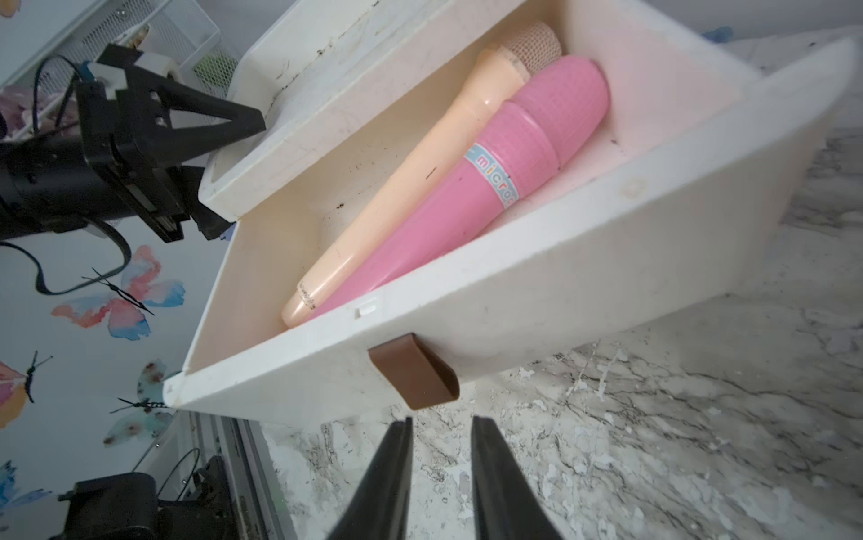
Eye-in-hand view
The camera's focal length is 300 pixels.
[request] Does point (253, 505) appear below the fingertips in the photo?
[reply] Yes.
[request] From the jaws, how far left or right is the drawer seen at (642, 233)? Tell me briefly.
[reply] Maybe 5.4 centimeters to the right.
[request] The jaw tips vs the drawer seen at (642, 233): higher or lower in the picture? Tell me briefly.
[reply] The jaw tips are lower in the picture.
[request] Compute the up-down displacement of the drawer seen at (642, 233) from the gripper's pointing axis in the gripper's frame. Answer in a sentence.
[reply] That's 6.0 centimeters up, gripper frame.
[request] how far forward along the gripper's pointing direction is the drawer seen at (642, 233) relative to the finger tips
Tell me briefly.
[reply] Roughly 1.3 centimeters ahead of the tips.
